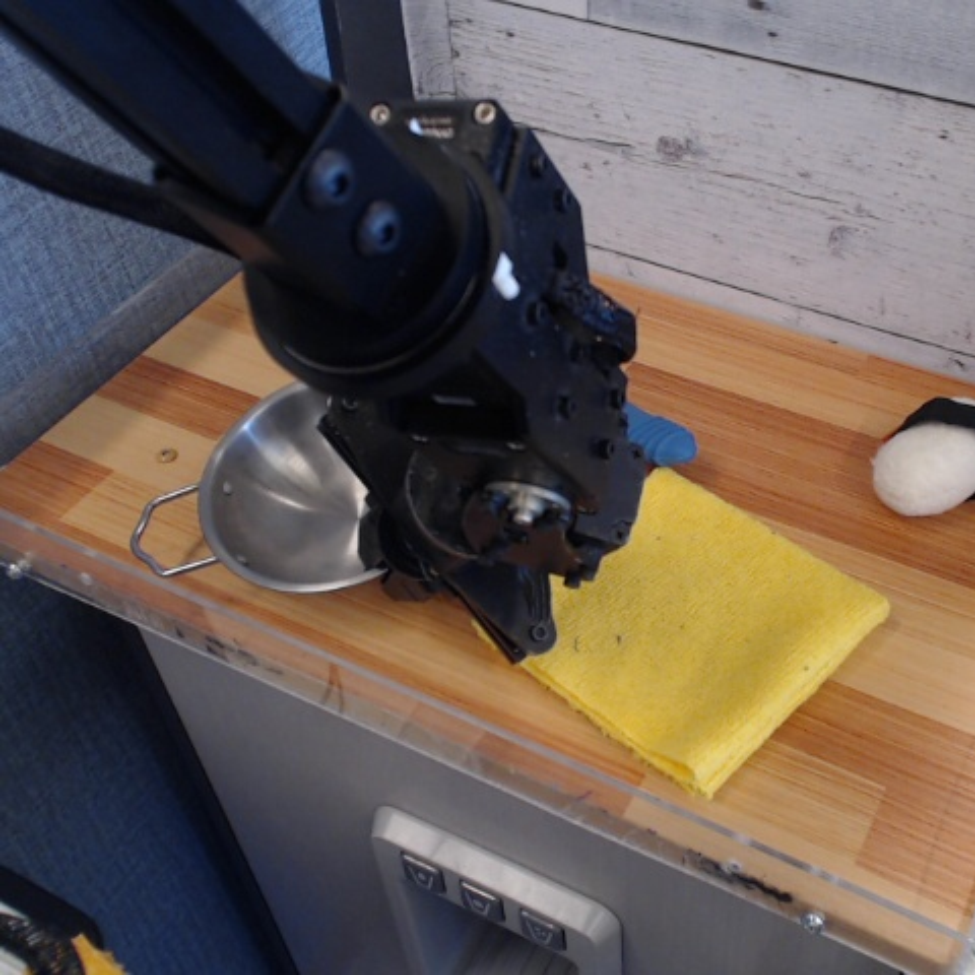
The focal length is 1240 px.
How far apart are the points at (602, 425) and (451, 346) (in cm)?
7.0
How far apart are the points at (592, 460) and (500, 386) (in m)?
0.04
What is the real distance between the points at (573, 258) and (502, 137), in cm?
3.2
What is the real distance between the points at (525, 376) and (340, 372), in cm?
3.8
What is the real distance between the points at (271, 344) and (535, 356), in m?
0.05
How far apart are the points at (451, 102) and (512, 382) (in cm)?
5.1
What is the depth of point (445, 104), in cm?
22.2
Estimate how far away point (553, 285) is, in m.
0.24
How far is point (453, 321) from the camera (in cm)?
19.8
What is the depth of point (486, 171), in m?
0.21
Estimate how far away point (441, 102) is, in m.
0.22
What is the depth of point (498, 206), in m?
0.20
